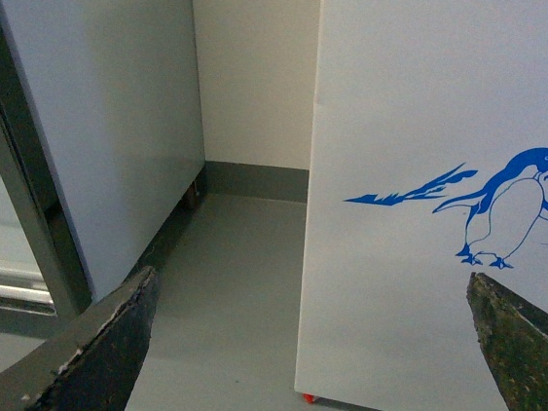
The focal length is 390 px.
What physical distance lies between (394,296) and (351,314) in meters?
0.06

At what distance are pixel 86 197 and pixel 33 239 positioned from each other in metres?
0.09

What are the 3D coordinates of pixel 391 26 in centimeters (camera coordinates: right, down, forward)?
(8.6, -13.1, 28.2)

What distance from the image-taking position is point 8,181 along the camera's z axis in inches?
17.95

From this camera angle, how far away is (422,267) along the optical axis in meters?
0.40

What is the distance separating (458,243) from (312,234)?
5.59 inches

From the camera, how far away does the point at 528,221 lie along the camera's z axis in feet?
1.13

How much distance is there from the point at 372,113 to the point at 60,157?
39.7cm

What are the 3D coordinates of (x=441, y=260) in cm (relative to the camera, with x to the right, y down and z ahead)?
(16.8, 5.5, 38.8)

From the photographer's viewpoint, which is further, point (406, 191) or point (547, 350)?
point (406, 191)

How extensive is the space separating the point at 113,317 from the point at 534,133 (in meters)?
0.34

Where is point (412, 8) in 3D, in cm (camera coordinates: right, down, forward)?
(9.8, -14.0, 27.2)

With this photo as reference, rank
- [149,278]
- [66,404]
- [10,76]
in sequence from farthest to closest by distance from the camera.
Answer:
[10,76]
[149,278]
[66,404]

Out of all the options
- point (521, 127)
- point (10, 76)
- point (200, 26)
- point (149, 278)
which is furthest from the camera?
point (200, 26)

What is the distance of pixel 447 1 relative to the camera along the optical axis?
0.872 ft

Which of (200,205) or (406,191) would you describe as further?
(200,205)

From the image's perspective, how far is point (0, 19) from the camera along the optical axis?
0.39 metres

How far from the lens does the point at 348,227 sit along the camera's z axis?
389 mm

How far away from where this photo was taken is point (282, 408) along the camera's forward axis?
0.59m

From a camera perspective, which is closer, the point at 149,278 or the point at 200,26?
the point at 149,278

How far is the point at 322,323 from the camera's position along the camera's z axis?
18.79 inches

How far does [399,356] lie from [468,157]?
0.27 meters

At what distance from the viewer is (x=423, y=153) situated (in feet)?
1.08
